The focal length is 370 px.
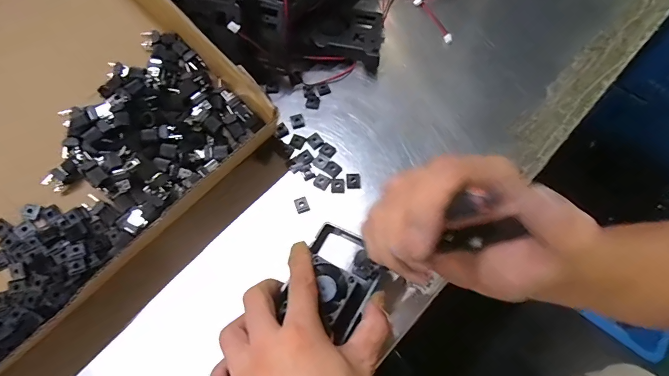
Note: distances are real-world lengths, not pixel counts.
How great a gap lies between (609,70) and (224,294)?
441 millimetres

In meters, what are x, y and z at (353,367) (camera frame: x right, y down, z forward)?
(0.012, 0.111, 0.229)

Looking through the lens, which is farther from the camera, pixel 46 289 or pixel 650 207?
pixel 650 207

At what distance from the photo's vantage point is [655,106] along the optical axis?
93.9 centimetres

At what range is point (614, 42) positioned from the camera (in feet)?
1.32

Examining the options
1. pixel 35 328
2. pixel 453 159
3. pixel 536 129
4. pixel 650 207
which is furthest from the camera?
pixel 650 207

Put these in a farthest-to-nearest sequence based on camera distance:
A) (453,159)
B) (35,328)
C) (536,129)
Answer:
(536,129)
(35,328)
(453,159)

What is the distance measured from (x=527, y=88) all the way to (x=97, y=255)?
440 millimetres

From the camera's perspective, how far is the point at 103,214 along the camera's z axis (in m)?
0.32

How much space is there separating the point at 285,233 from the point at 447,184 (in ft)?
0.69

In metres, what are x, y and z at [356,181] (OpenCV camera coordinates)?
(0.021, -0.006, 0.345)

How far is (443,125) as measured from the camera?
366mm

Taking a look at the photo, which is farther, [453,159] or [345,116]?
[345,116]

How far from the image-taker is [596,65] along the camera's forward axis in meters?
0.39

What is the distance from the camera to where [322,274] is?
0.928 ft

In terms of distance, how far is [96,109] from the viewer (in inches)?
12.63

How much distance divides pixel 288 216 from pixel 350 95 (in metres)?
0.14

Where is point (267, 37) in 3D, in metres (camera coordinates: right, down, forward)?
(-0.066, -0.148, 0.363)

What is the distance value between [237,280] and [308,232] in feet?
0.25

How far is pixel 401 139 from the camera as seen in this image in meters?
0.36

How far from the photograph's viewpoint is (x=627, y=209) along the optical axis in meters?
0.97

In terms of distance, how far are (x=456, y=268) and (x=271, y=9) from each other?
0.29 meters

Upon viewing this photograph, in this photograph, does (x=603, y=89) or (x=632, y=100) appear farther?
(x=632, y=100)
